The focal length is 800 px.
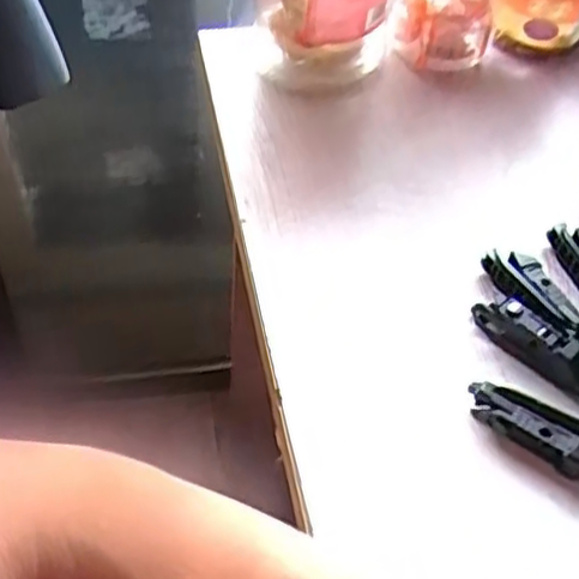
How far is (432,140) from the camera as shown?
566 millimetres

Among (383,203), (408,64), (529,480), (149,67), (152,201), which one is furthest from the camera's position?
(152,201)

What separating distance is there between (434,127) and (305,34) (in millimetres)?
115

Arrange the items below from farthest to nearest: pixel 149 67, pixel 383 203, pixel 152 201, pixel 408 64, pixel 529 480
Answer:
pixel 152 201
pixel 149 67
pixel 408 64
pixel 383 203
pixel 529 480

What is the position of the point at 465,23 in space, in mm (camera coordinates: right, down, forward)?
(135, -204, 606)

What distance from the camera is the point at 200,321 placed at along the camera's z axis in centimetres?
136.8

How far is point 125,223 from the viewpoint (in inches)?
55.58

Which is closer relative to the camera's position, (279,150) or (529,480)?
(529,480)

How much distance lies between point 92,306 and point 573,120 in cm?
100.7

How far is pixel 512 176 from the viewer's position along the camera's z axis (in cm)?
55.5

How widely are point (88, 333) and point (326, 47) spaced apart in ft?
3.049

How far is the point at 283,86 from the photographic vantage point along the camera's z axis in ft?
1.990

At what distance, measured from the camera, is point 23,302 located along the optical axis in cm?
154.3

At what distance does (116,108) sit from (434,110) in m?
0.581

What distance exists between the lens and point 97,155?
3.927ft

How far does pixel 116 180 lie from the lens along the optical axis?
1283 millimetres

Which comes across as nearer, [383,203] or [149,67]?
[383,203]

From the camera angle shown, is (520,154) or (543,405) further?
(520,154)

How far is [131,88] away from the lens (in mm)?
968

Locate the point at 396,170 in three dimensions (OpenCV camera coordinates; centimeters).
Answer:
(7.3, -8.1, 54.5)

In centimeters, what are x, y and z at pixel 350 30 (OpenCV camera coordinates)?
(4.4, -18.8, 57.5)

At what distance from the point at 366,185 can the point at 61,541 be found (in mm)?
336

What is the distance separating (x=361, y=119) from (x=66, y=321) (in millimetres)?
1004
